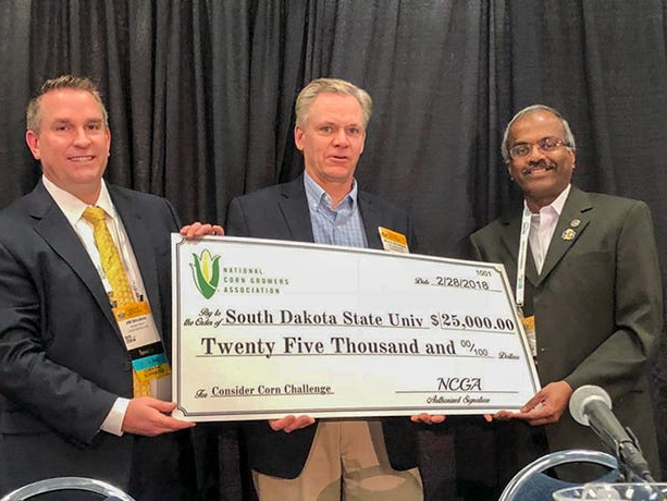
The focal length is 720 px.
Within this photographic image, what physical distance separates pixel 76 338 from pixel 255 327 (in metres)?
0.55

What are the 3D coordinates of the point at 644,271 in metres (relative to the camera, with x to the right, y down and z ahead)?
(1.13, 0.08, 2.58)

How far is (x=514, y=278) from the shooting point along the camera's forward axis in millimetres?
2755

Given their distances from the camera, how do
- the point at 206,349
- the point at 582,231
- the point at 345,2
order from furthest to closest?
the point at 345,2, the point at 582,231, the point at 206,349

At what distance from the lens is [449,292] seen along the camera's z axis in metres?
2.55

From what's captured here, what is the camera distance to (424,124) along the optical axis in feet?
10.6

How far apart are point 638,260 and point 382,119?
1252mm

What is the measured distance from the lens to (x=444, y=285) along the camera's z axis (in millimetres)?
2549

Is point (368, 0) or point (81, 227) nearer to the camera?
point (81, 227)

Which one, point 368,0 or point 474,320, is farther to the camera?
point 368,0

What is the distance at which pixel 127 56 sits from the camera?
3.07 meters

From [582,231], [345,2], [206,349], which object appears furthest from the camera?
[345,2]

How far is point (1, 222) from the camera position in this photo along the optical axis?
2.32 metres

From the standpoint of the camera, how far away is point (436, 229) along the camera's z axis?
126 inches

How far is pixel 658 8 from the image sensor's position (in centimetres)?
326

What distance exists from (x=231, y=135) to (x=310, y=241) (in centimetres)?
74

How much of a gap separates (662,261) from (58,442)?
8.48 feet

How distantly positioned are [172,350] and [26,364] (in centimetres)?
43

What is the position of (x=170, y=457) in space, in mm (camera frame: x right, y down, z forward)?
(-570, 725, 2525)

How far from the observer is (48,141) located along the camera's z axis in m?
2.43

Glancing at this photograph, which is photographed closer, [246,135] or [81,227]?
[81,227]

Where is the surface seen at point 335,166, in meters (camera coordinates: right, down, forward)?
(0.01, -0.32, 2.69)

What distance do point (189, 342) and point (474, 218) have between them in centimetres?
157
